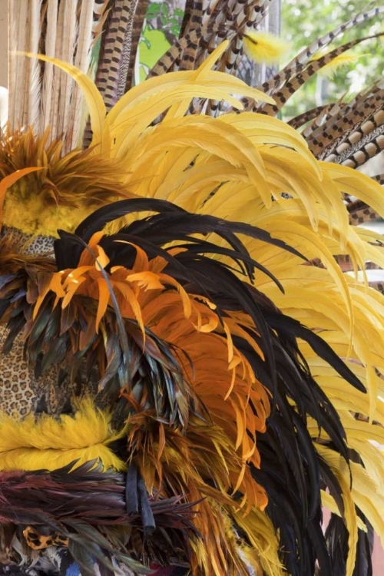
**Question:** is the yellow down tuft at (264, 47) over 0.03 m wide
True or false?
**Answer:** True

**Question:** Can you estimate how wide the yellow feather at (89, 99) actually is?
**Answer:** 0.03 m

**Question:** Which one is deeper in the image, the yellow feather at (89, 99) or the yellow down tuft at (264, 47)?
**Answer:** The yellow down tuft

